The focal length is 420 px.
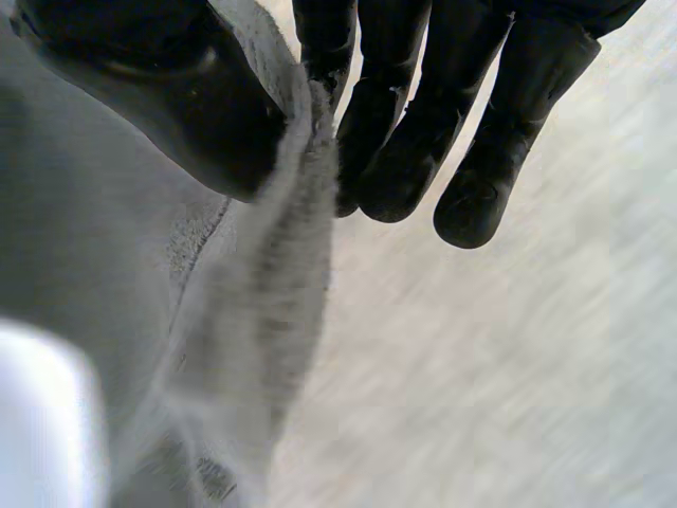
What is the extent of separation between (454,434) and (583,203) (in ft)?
1.121

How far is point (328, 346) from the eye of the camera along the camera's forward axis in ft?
1.816

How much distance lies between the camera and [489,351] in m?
0.531

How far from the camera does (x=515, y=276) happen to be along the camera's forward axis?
539 mm

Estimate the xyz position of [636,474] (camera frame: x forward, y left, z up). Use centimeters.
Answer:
(49.5, -36.1, -26.9)

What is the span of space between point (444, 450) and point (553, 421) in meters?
0.139

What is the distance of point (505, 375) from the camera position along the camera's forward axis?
525 millimetres

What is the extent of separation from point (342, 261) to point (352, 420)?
207mm

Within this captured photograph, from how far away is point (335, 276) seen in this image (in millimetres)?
563

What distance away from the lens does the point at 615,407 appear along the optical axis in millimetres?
506

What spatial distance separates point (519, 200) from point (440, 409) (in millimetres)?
291

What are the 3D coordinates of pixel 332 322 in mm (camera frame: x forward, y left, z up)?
(557, 3, -96)

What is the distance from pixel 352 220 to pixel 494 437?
12.99 inches

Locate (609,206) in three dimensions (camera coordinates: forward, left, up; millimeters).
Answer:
(538, -358, 57)

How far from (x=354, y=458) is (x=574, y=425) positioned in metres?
0.276

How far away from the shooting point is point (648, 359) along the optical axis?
51.0cm

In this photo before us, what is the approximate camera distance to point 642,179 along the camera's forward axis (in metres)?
0.539

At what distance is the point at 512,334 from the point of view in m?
0.530
